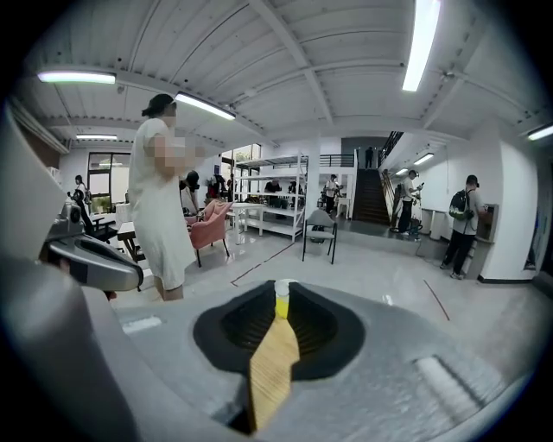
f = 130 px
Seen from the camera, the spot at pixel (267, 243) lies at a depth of 8.8 ft.
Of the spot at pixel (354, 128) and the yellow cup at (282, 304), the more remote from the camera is the spot at pixel (354, 128).
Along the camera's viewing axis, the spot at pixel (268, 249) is 7.9 ft out.
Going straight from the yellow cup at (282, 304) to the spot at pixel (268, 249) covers 7.2 ft.
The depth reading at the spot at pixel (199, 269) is 5.2 ft.
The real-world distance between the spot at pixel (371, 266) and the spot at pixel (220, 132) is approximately 16.9 ft.
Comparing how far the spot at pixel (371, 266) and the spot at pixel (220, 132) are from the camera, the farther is the spot at pixel (220, 132).
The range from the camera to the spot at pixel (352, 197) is 14.1 ft.
